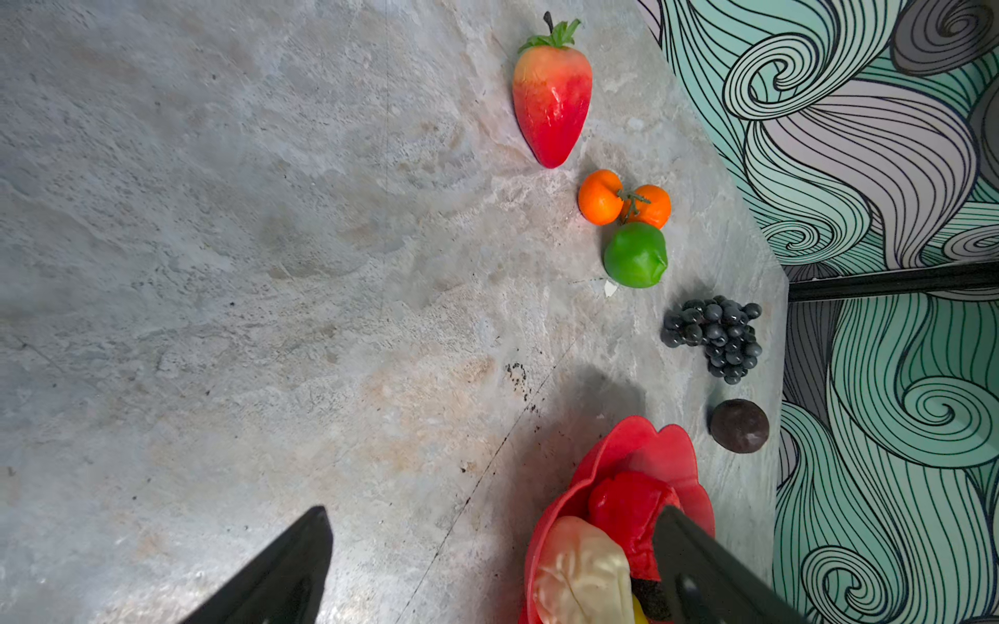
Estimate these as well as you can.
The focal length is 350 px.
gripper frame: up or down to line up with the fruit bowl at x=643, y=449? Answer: down
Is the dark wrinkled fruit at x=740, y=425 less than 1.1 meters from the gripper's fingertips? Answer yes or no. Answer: yes
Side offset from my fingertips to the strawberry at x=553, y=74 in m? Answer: right 0.045
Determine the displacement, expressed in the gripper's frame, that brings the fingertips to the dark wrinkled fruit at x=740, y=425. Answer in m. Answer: right 0.300 / down 0.202 / forward 0.255
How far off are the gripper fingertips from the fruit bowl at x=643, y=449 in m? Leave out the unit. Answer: 0.246
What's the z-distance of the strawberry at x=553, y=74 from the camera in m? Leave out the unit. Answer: 0.237
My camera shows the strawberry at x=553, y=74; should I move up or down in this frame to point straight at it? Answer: up
